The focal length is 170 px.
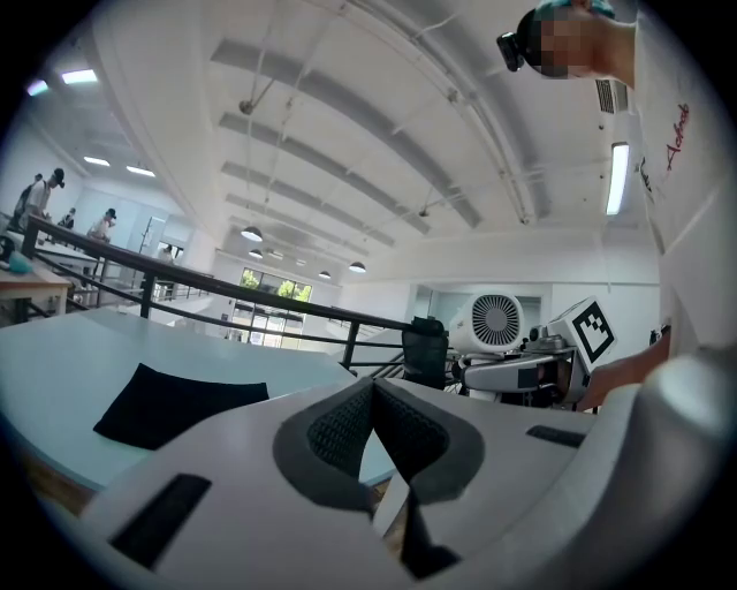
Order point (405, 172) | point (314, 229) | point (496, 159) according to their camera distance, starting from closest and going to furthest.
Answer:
point (496, 159)
point (405, 172)
point (314, 229)

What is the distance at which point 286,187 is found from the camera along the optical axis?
4.05 meters

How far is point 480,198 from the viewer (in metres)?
2.99

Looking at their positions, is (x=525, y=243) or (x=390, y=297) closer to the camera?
(x=525, y=243)

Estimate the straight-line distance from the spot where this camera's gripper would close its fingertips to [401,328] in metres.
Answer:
1.63

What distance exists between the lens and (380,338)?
3.42 metres

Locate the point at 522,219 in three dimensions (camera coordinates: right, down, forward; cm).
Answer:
(308.3, -150.3, 275.5)

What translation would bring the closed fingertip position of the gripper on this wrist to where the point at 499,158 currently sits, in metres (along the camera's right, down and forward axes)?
(1.838, -2.002, 1.695)

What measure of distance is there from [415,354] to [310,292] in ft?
20.13

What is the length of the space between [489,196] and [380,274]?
4379 mm

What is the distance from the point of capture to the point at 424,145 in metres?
2.26

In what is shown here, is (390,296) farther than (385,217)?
Yes

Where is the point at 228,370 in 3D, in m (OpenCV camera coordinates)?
(-0.495, 0.269, 0.472)

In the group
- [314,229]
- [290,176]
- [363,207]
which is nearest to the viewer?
[290,176]

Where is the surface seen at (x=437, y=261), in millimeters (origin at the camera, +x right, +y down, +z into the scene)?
(1905, -927, 4864)

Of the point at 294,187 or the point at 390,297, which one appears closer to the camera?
the point at 294,187

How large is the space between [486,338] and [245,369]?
736 millimetres

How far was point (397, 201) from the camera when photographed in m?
4.08

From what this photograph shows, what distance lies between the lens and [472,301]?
183 mm

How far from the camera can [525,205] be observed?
239.0 cm

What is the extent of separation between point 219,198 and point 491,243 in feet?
26.39

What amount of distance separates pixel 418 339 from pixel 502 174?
280.8cm

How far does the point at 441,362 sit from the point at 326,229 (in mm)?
5759

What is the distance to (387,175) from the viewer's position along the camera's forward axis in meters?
3.27

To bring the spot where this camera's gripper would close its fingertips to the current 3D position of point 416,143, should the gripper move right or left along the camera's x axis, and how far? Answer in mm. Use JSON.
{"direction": "right", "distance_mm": 708}

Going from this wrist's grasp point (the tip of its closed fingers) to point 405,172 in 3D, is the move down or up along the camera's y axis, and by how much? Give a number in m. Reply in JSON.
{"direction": "up", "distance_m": 2.443}

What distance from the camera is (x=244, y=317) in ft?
23.43
